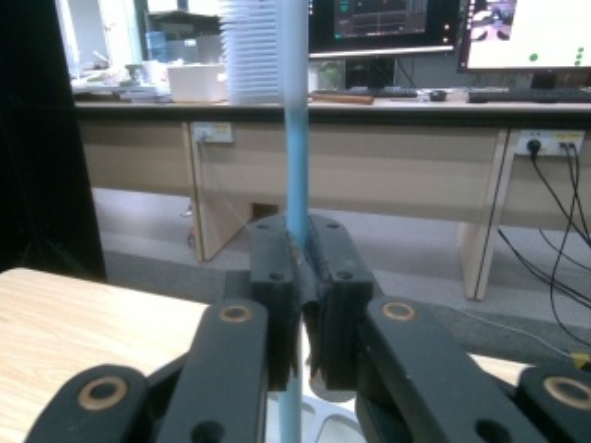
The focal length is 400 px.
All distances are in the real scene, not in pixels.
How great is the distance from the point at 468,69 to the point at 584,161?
0.506 m

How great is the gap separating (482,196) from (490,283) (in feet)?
1.430

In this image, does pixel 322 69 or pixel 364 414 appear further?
pixel 322 69

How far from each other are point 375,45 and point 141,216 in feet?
5.098

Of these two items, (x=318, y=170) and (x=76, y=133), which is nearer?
(x=76, y=133)

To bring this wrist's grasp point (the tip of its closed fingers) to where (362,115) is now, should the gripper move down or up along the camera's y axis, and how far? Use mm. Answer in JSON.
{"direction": "up", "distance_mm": 257}

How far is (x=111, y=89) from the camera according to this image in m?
1.622

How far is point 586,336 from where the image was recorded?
1.347 m

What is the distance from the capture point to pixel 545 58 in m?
1.427

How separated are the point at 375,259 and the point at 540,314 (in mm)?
619

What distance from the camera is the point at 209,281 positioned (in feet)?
5.444

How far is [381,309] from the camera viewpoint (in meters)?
0.076

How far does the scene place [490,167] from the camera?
132.1cm

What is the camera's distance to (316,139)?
4.700 ft

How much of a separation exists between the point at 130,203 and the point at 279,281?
262.0cm

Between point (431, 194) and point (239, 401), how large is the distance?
4.719 ft

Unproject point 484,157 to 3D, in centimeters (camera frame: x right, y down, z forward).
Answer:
(58.7, -19.9, 131.0)

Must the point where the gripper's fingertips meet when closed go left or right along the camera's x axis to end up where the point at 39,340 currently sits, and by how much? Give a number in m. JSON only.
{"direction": "left", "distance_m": 0.299}

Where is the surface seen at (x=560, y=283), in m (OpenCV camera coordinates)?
(0.992, 0.233, 1.601)

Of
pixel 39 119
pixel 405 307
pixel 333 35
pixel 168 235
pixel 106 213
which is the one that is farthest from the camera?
pixel 106 213

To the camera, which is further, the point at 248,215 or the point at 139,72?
the point at 248,215

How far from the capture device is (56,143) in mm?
1231

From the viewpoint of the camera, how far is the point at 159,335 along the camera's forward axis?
0.457m

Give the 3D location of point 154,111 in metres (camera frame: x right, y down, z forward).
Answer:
(-0.398, -0.310, 1.097)

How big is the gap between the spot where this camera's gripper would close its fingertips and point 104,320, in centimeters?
45.4

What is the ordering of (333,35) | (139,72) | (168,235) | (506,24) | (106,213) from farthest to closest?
(106,213) > (168,235) > (139,72) > (333,35) > (506,24)

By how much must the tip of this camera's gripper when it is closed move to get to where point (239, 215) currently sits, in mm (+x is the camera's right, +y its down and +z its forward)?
(-277, -38, 1843)
